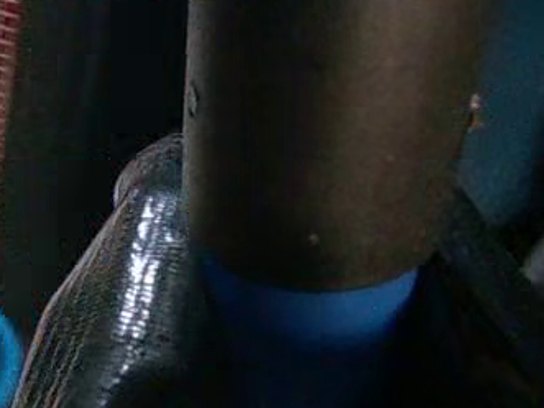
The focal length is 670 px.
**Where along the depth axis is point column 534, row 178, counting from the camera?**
About 93.8 cm

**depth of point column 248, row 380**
About 6.7 cm

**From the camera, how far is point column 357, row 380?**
About 6.8 cm

